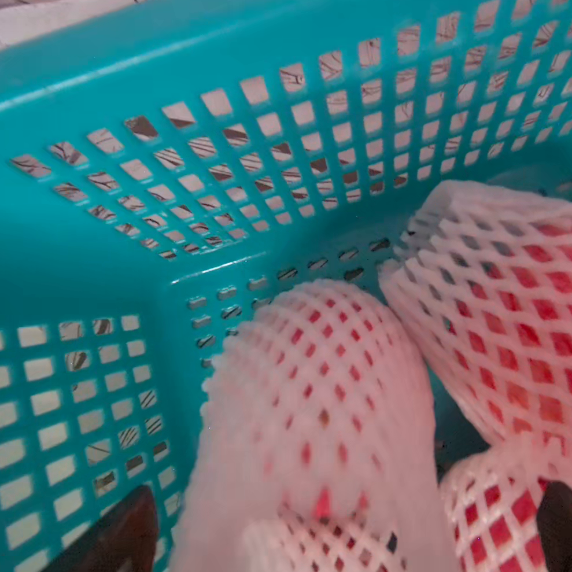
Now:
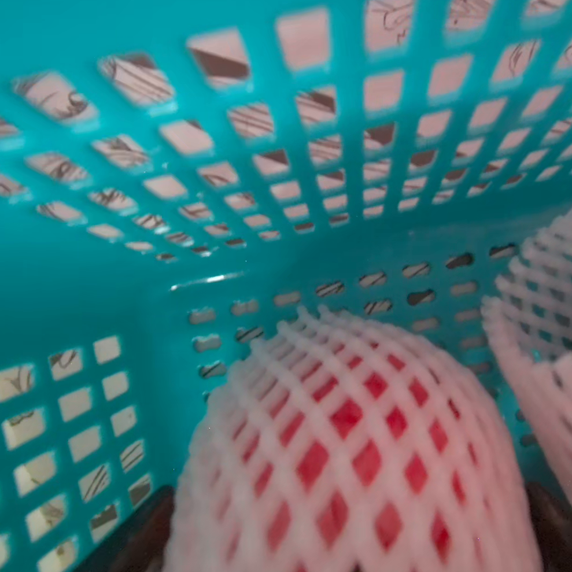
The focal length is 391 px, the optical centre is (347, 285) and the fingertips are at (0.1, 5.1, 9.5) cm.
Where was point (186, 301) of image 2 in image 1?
[184, 292]
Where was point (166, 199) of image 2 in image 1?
[164, 202]
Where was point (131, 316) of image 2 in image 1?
[146, 302]
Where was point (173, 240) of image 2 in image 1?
[171, 238]
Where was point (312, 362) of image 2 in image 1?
[272, 315]
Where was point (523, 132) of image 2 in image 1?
[380, 143]
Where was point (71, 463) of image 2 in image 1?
[113, 419]
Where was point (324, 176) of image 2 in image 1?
[258, 182]
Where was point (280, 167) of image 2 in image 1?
[228, 177]
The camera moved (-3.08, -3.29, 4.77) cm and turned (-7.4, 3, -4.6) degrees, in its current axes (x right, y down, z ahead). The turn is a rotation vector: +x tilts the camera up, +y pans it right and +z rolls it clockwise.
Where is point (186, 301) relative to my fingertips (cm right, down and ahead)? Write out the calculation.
Match in image 1: (184, 292)
Lens distortion: small
Corrected for the turn = (184, 292) rotated by (7.4, -3, 4.6) degrees = (160, 227)
Parallax in y = 227 - 301 = -74 px
Pixels from centre = 227 - 285 = -58 px
Depth = (focal length * move down - pixels from centre * move ahead) / parallax = (391 * (-3.29) - (-58) * 4.77) / (-74) = (-1286.39 - (-276.66)) / (-74) = -1009.73 / (-74) = 13.6 cm
Right of the camera = (x - centre x) * depth / focal length = (186 - 347) * 13.6 / 391 = -5.6 cm
Down from the camera = (y - centre y) * depth / focal length = (301 - 285) * 13.6 / 391 = 0.6 cm
Offset = (right, down, depth) - fingertips = (-5.6, 0.6, 13.6) - (0.1, 5.1, 9.5) = (-5.7, -4.5, 4.1) cm
Is that point where the fingertips would close? no
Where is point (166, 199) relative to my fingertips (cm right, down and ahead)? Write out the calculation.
Match in image 1: (164, 202)
Lens distortion: small
Corrected for the turn = (164, 202) rotated by (7.4, -3, 4.6) degrees = (140, 128)
Parallax in y = 128 - 199 = -71 px
Pixels from centre = 128 - 285 = -157 px
Depth = (focal length * move down - pixels from centre * move ahead) / parallax = (391 * (-3.29) - (-157) * 4.77) / (-71) = (-1286.39 - (-748.89)) / (-71) = -537.5 / (-71) = 7.6 cm
Right of the camera = (x - centre x) * depth / focal length = (166 - 347) * 7.6 / 391 = -3.5 cm
Down from the camera = (y - centre y) * depth / focal length = (199 - 285) * 7.6 / 391 = -1.7 cm
Offset = (right, down, depth) - fingertips = (-3.5, -1.7, 7.6) - (0.1, 5.1, 9.5) = (-3.6, -6.8, -1.9) cm
Is that point where the fingertips would close? no
